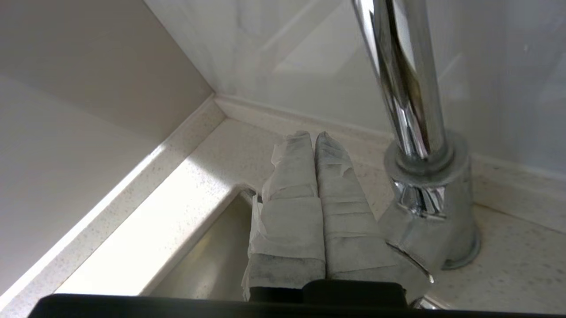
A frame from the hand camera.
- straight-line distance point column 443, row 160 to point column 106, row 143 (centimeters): 49
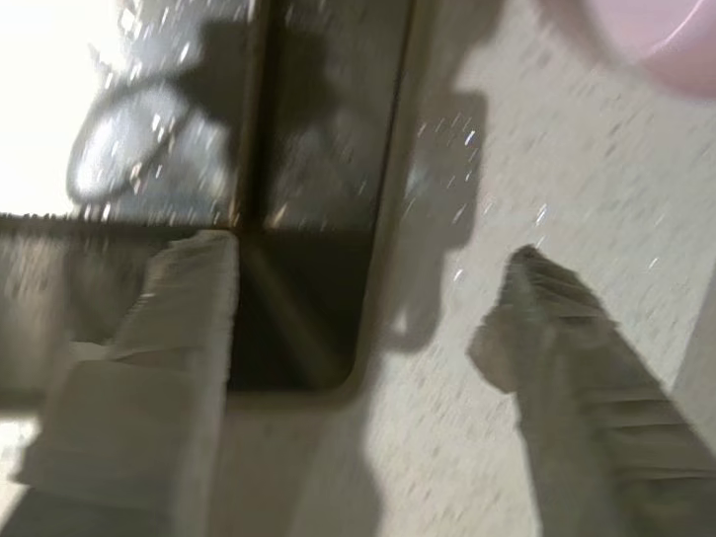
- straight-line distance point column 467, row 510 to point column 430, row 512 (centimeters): 2
